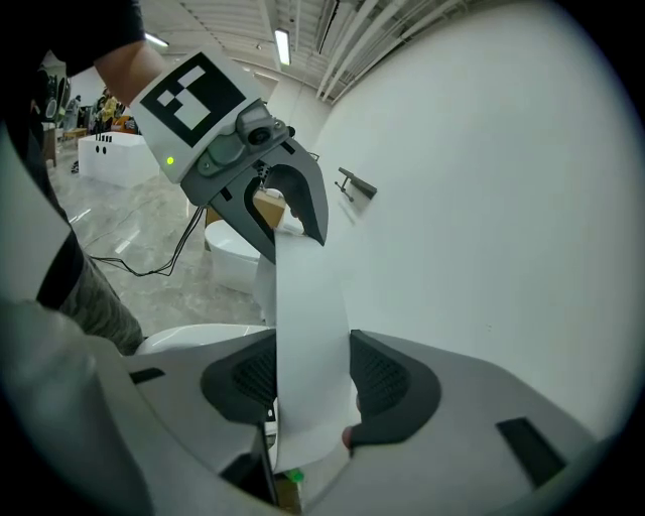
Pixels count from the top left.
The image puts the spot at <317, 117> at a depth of 315.5 centimetres.
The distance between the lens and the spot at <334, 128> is 184.6 centimetres.
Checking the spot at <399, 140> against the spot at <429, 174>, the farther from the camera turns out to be the spot at <399, 140>.
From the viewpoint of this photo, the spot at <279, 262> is 11.6 centimetres away.
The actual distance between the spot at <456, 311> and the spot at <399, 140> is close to 67.8 centimetres.
